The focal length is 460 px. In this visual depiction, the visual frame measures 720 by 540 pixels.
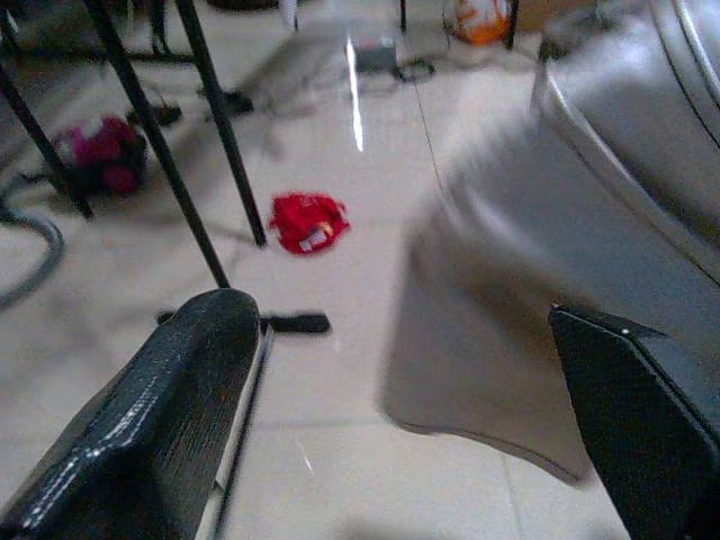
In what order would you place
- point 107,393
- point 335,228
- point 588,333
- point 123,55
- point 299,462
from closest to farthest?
point 107,393 → point 588,333 → point 123,55 → point 299,462 → point 335,228

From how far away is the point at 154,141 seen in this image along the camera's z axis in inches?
28.27

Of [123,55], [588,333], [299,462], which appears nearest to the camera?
[588,333]

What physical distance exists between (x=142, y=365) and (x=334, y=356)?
0.902 meters

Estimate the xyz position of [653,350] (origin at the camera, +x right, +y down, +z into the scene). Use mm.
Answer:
(47, 13, 73)

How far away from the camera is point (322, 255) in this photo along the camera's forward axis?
3.775ft

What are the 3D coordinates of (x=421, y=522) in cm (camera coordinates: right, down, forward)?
(9.6, 41.9, 74.6)

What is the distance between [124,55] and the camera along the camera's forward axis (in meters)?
0.644

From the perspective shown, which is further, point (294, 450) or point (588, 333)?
point (294, 450)

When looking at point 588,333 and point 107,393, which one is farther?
point 588,333

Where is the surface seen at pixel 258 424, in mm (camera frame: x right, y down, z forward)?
(-203, 301, 876)

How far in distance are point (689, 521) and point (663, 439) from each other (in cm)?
1.1

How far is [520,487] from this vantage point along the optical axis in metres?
0.764

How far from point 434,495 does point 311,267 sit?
587 mm

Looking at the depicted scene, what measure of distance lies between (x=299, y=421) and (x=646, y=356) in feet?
2.827

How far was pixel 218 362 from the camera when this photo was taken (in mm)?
81

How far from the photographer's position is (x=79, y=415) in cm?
6.0

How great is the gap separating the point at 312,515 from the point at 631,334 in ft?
2.666

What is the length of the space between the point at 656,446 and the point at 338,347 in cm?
91.3

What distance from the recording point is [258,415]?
888 millimetres

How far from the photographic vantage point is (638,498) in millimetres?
72

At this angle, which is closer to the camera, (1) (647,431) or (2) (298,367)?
(1) (647,431)

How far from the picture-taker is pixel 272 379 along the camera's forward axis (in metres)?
0.933
